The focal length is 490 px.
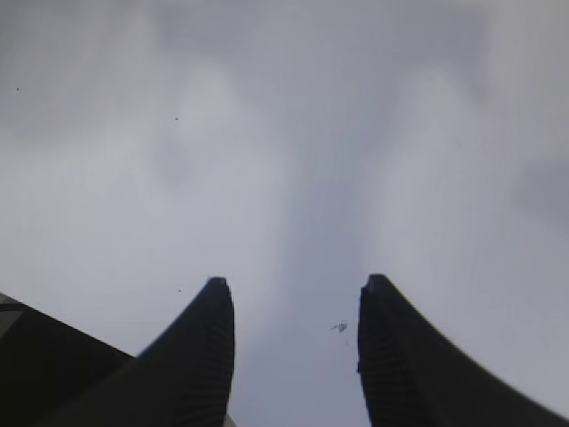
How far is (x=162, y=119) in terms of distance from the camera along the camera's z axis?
265 mm

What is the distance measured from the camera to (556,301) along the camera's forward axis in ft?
0.843

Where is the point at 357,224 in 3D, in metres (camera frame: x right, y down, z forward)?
(0.040, 0.006, 0.263)

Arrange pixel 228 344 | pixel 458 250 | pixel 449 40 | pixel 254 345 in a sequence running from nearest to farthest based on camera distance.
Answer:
pixel 228 344, pixel 449 40, pixel 458 250, pixel 254 345

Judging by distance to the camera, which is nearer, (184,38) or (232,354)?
(232,354)

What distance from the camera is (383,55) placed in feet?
0.793

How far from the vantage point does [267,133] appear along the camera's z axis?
10.19 inches

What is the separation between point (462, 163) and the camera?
0.814 feet

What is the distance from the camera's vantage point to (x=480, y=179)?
0.816 ft

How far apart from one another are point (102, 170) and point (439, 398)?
0.246 m

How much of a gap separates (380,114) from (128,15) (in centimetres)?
14.2

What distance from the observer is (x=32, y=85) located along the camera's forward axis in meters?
0.271

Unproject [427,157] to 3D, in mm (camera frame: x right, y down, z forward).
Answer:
(74, -29, 250)

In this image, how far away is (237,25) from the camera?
0.248 meters

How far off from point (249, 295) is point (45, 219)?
0.414ft

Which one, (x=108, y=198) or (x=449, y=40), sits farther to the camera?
(x=108, y=198)

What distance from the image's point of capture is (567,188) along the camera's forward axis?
9.59 inches

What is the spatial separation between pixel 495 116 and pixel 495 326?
113mm

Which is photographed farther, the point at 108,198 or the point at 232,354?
the point at 108,198

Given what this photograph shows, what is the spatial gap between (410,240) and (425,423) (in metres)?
0.199

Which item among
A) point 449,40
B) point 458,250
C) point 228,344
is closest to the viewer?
point 228,344

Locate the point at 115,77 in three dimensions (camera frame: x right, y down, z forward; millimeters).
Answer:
(-91, -73, 263)

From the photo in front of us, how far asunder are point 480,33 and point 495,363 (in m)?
0.175
